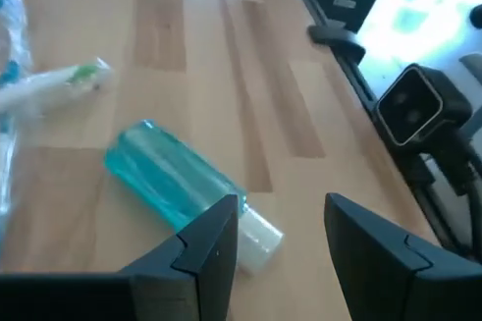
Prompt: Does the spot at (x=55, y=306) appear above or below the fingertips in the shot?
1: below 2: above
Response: 1

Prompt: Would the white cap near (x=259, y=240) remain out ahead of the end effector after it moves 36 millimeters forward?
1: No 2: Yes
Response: 1

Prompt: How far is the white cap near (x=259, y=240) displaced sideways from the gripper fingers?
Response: Left by 9 millimeters.

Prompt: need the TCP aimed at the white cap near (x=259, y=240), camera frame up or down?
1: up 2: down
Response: 2

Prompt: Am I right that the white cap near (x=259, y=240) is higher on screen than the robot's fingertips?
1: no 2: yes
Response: 1

